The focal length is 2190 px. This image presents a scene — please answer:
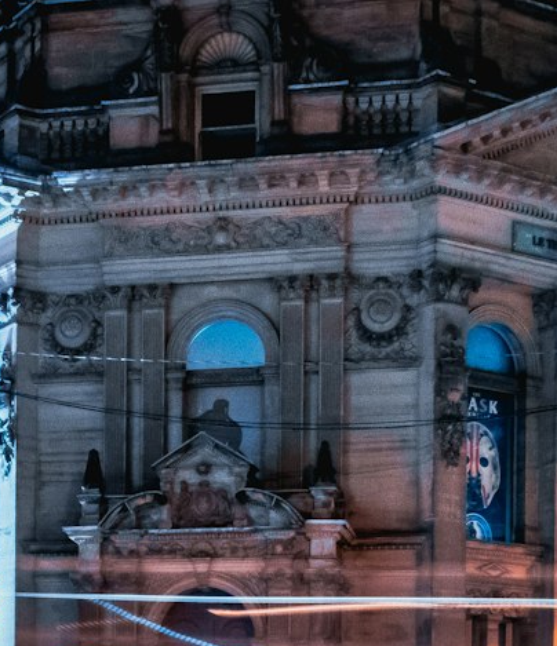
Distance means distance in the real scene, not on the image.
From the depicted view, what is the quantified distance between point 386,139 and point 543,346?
604 centimetres

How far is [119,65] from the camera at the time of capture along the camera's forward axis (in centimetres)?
4971

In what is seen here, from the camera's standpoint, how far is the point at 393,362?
4660 centimetres

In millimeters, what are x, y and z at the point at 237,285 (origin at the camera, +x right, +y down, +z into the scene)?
(-893, -818, 47955)

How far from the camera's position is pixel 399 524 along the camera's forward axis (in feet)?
152

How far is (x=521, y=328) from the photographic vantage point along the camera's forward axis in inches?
1919

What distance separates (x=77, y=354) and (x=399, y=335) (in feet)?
24.3

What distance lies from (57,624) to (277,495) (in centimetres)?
588

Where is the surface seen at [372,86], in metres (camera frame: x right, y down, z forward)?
(2.04, -5.13, 47.23)

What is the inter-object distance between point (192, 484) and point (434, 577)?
5.50 meters

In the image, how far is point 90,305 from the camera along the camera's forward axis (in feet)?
160

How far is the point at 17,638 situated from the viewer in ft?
156

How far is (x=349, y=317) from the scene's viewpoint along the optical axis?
155 ft

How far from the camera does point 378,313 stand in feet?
154

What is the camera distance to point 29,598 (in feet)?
157

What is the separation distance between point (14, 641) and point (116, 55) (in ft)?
43.9

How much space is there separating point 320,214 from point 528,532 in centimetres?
839

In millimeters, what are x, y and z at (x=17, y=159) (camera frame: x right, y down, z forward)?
(-5921, -3718, 49372)
